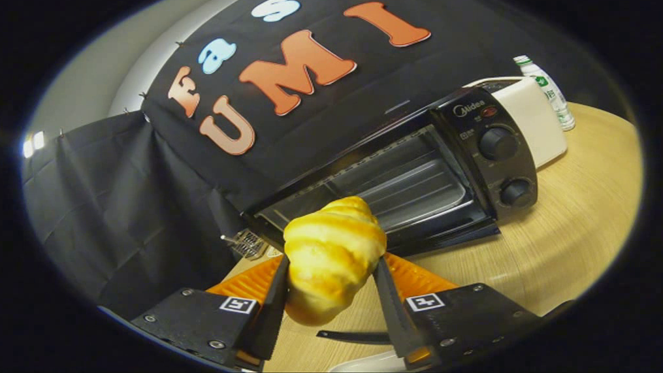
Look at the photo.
depth of the open toaster oven at <404, 179>
Answer in a sentence. Judging by eye, the open toaster oven at <404, 179> is 32.1 cm from the camera.
What depth does the camera see pixel <292, 22> at? Tell me briefly. Looking through the camera, pixel <292, 22> is about 47.8 cm away.
i need the depth for pixel <363, 118>
Tell me briefly. Looking through the camera, pixel <363, 118> is about 65.2 cm away.
Please report the distance between the lens and pixel <255, 280>. Answer in a sentence. Seen from the camera, pixel <255, 280> lies at a depth of 9.8 cm.
For the log: distance between the open toaster oven at <404, 179> and pixel <292, 22>? Answer in a sentence. As the crow flies, the open toaster oven at <404, 179> to pixel <292, 22> is 68.2 cm.
Determine whether pixel <415, 122> is located at a distance greater than 10 cm from the camera. Return a boolean. true
Does pixel <421, 189> or pixel <177, 195> sit farther from the camera? Answer in a sentence. In terms of distance to the camera, between pixel <421, 189> and pixel <177, 195> the larger belongs to pixel <177, 195>.
